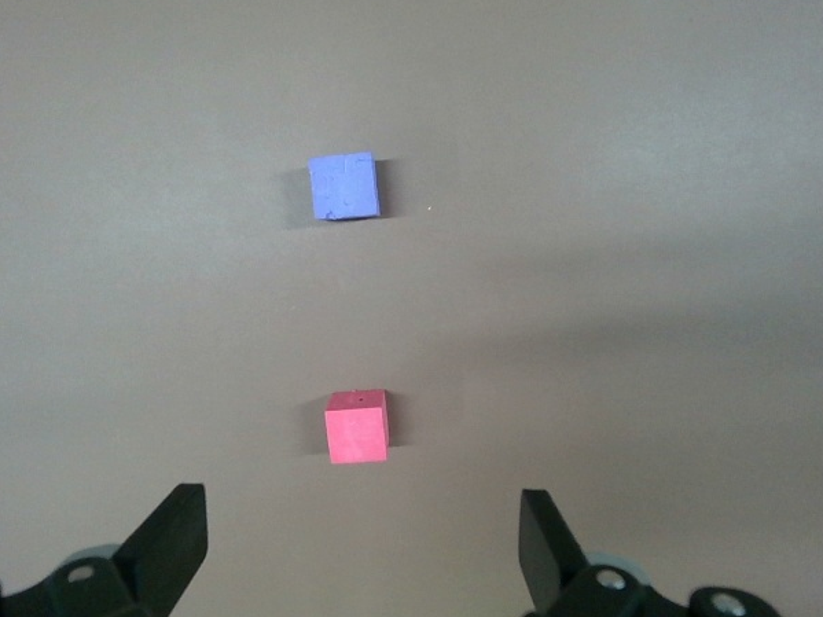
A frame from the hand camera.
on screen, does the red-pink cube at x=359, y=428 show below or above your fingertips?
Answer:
Above.
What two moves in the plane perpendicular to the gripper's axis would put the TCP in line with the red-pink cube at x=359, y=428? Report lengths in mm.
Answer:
Left: 30 mm and down: 86 mm.
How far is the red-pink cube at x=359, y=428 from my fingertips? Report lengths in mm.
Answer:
392 mm.
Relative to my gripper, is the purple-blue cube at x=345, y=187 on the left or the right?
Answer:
Left.
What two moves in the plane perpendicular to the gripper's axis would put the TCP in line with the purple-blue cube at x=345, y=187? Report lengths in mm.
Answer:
Left: 40 mm and up: 156 mm.
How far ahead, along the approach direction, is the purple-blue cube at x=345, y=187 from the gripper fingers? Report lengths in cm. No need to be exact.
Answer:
36 cm.
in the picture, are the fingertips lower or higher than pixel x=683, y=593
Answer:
Higher.
